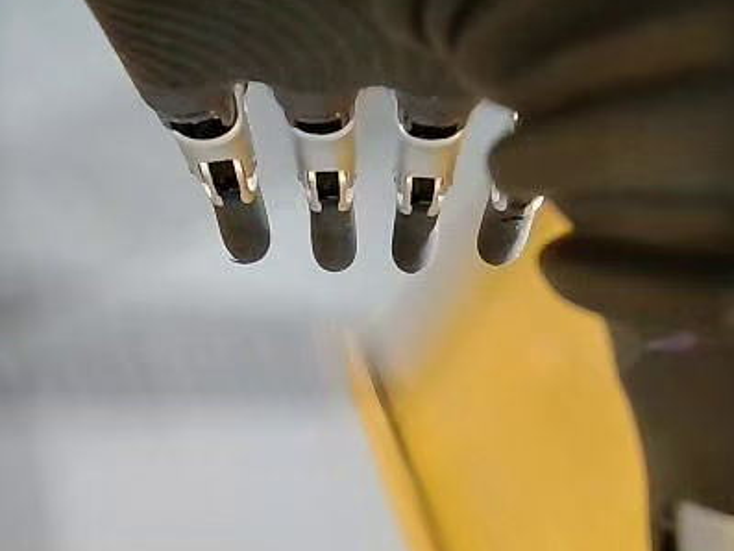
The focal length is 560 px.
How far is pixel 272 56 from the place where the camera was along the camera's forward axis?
8.5 centimetres

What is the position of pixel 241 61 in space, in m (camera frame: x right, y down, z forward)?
(-0.019, -0.031, 0.088)

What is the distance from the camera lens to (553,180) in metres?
0.067

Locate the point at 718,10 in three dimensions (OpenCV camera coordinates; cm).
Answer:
(2.9, -2.2, 5.0)

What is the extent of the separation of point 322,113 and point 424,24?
0.059m

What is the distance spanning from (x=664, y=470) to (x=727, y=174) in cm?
3.6

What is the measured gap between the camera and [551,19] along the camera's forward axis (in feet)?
0.193

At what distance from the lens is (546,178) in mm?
68

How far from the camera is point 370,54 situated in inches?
3.17

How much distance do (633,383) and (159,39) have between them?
0.263ft

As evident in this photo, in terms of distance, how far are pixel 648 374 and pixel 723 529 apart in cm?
1.9

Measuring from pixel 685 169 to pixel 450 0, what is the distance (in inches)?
1.19

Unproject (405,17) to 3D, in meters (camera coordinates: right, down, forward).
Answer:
(0.005, -0.029, 0.069)

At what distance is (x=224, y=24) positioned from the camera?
0.081 metres

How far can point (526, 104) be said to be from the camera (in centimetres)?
6.7

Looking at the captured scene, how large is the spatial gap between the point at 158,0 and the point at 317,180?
0.292 feet

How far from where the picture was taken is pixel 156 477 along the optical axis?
21.79 inches

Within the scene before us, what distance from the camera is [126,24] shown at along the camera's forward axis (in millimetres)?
84
